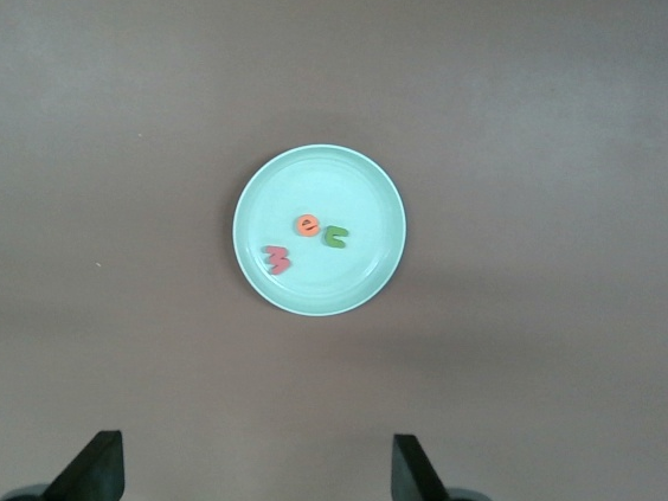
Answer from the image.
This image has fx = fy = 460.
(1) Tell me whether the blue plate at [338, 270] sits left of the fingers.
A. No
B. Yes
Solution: A.
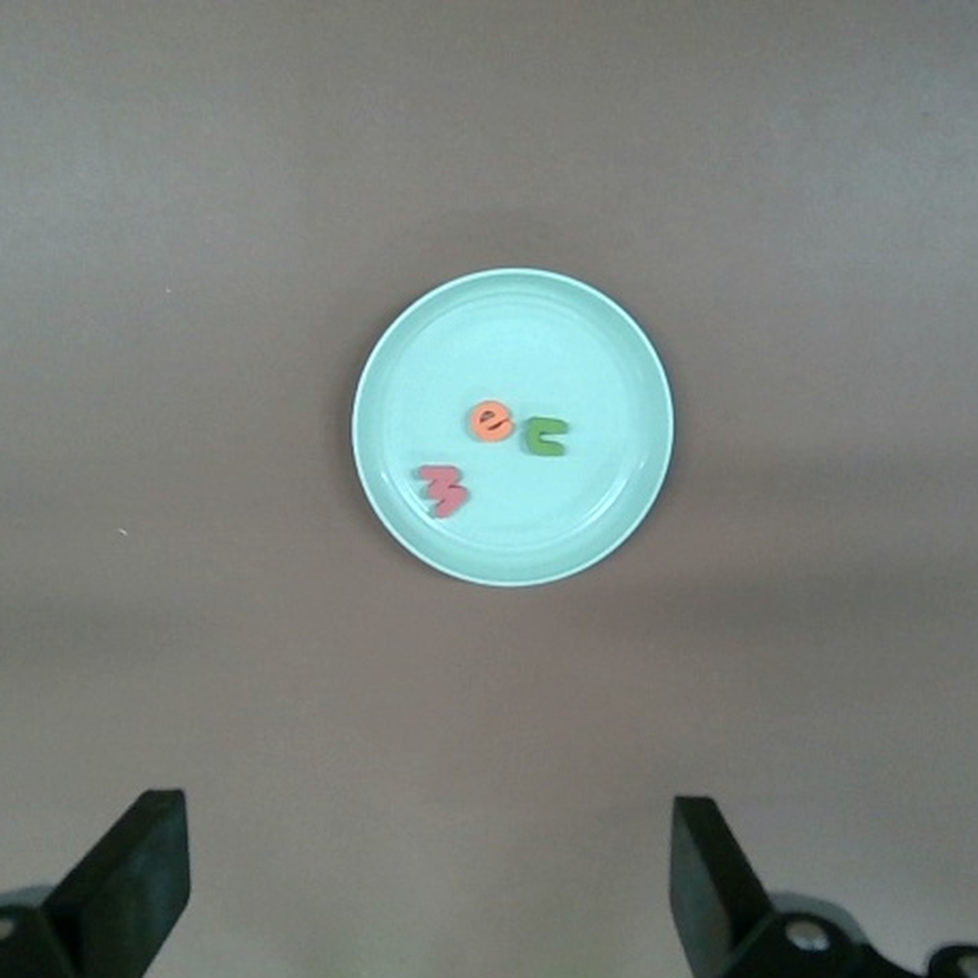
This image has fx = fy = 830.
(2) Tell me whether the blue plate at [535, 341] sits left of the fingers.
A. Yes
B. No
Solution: B.
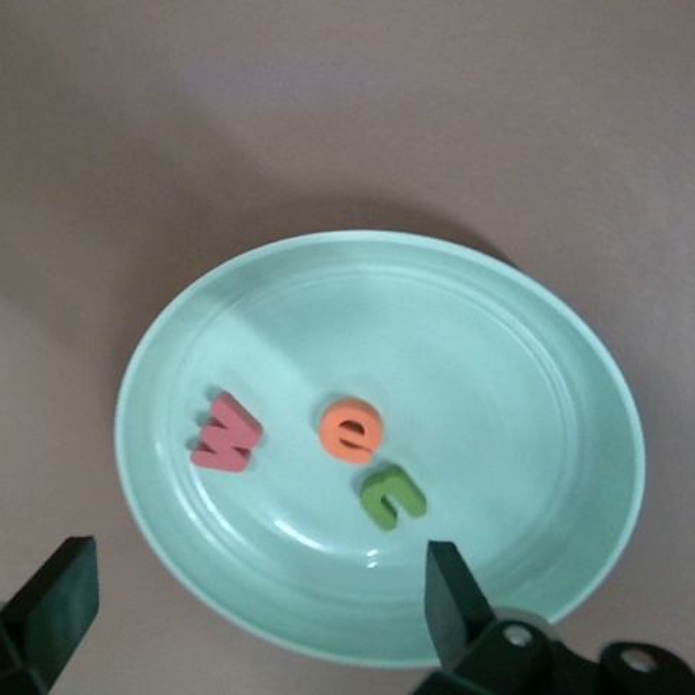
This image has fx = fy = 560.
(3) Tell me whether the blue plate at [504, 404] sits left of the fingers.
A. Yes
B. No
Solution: B.
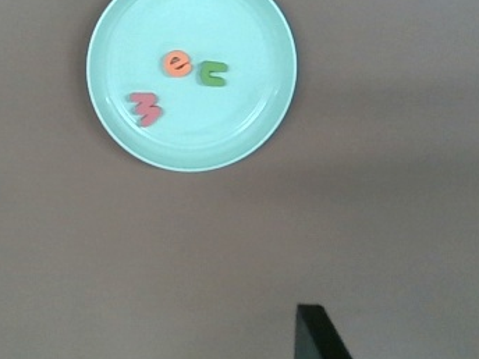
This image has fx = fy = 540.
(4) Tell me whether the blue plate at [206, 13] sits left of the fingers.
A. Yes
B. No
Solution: B.
